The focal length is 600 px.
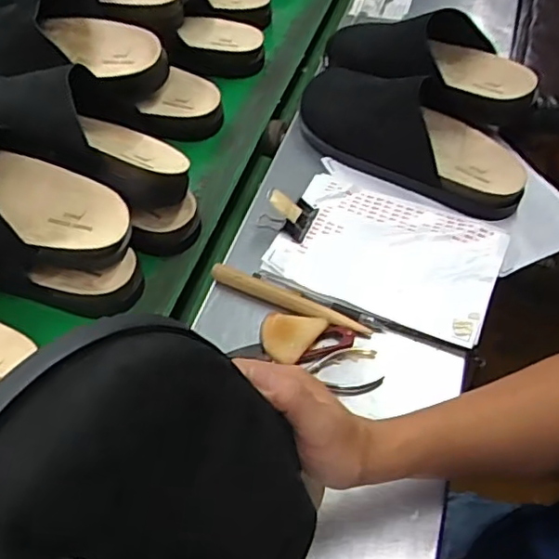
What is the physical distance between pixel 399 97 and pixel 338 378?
32.9 cm

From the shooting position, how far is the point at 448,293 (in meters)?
0.56

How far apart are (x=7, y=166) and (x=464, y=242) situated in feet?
1.47

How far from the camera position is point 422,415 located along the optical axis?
1.369ft

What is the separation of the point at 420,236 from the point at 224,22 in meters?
0.44

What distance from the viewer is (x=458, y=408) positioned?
0.42 metres

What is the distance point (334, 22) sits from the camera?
3.309 feet

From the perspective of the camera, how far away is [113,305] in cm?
56.4

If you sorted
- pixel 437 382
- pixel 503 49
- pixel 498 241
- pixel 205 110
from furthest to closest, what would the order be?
pixel 503 49 → pixel 205 110 → pixel 498 241 → pixel 437 382

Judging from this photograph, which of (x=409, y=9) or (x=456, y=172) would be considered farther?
(x=409, y=9)

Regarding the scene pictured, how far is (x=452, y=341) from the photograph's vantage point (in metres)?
0.53

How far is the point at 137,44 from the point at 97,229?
27.9 centimetres

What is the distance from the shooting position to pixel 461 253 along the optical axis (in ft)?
1.94

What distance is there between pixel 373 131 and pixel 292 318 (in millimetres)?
267

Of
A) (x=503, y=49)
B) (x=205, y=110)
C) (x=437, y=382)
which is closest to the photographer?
(x=437, y=382)

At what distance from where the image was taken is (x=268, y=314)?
0.56 metres

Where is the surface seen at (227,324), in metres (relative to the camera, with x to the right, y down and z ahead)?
(-0.049, 0.042, 0.552)

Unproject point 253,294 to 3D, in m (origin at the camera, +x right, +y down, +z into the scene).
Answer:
(-0.025, 0.015, 0.568)

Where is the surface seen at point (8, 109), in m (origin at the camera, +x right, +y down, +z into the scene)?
(-0.248, -0.156, 0.547)

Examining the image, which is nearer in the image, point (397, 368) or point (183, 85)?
point (397, 368)

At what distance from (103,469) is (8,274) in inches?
15.57

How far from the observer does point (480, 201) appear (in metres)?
0.62

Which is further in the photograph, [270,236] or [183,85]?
[183,85]
